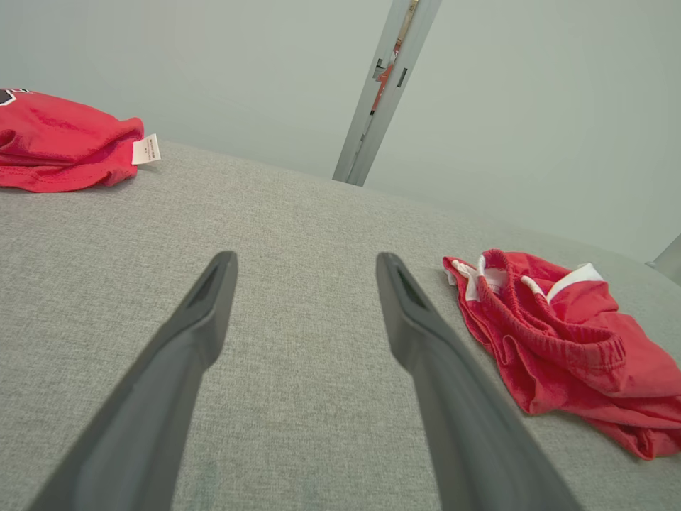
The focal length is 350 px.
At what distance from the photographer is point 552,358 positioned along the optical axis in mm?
239

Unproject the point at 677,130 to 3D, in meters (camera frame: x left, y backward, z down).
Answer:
(-0.770, -0.836, -0.285)

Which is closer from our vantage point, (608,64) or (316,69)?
(316,69)

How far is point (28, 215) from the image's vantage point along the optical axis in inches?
8.65

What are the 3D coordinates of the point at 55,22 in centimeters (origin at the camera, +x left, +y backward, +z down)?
(48.8, -50.4, -40.4)

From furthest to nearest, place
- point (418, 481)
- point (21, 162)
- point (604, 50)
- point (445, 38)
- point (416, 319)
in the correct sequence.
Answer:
point (604, 50), point (445, 38), point (21, 162), point (418, 481), point (416, 319)

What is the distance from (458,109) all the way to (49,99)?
2.286 ft

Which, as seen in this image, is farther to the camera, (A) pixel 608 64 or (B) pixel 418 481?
(A) pixel 608 64

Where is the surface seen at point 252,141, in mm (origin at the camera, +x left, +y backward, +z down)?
(180, -688, -236)

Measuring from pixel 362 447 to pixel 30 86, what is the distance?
0.809 m

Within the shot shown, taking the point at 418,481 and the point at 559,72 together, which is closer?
the point at 418,481

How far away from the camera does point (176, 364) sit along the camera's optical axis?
67 millimetres

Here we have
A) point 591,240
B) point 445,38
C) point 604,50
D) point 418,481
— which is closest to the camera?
point 418,481

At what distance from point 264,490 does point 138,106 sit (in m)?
0.699

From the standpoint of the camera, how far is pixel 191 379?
7.0cm

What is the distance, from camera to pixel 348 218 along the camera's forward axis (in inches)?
14.47

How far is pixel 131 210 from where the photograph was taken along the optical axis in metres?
0.260

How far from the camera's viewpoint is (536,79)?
71.5 cm

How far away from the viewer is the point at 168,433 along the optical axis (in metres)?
0.060

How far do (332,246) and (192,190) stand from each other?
0.469 ft

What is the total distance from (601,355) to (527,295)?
0.075 metres

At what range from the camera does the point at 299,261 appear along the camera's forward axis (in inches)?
11.02

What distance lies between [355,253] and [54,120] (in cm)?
29.5
